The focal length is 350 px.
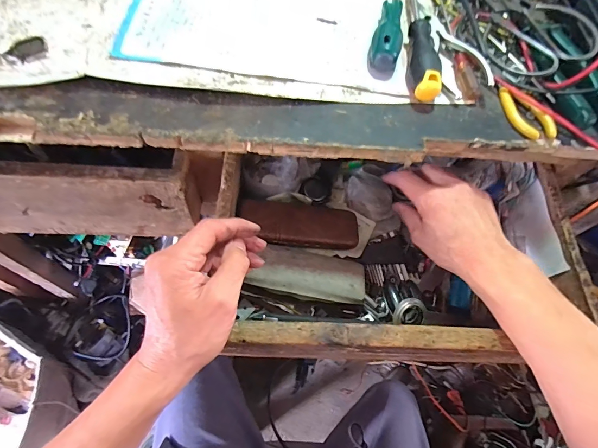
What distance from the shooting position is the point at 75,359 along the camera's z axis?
848 millimetres

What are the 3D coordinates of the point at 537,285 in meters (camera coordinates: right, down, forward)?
(0.211, 0.054, 0.307)

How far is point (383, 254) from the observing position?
18.18 inches

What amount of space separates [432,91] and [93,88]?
303 millimetres

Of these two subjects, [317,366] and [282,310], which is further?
[317,366]

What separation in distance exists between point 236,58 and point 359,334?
283 millimetres

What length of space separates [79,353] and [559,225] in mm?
994

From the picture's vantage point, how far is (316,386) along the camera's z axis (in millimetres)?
964

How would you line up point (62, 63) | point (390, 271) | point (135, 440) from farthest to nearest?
point (390, 271), point (62, 63), point (135, 440)

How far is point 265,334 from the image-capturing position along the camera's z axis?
303 mm

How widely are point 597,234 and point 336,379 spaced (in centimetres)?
70.5

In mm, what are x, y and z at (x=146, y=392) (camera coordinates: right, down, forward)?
(-111, 123, 252)

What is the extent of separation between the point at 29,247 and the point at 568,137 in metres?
0.89

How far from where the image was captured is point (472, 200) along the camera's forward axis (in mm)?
352

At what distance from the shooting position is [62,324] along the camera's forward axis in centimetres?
90.4

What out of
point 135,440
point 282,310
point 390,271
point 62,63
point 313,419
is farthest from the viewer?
point 313,419

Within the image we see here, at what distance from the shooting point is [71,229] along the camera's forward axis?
1.408 ft

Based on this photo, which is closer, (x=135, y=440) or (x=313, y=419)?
(x=135, y=440)

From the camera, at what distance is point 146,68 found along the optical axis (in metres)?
0.31

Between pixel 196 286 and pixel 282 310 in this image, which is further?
pixel 282 310

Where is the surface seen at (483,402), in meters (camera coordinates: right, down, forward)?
(0.438, 0.424, 0.825)

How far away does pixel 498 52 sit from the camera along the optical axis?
0.38m

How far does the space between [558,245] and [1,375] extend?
1062 mm
